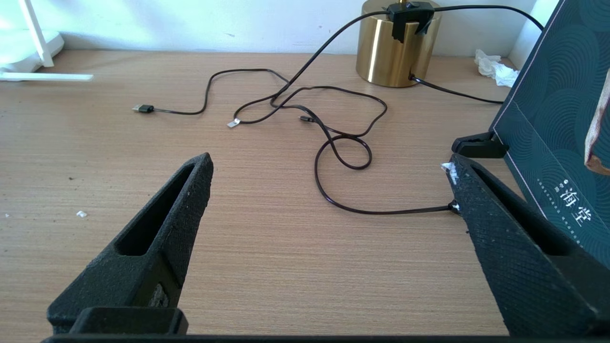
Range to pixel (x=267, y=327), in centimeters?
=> That's 26.0 cm.
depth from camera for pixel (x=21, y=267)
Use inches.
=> It's 11.7 in away.
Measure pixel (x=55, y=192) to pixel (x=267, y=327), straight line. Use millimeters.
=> I get 302 mm.
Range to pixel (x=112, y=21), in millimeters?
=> 564 mm from the camera.
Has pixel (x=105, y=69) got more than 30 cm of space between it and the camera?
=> yes
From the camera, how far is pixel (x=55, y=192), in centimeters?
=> Looks like 36.2 cm.
